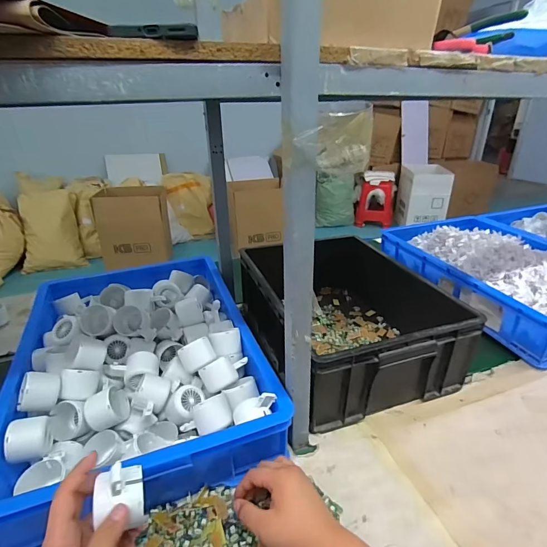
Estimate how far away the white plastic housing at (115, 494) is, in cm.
37.7
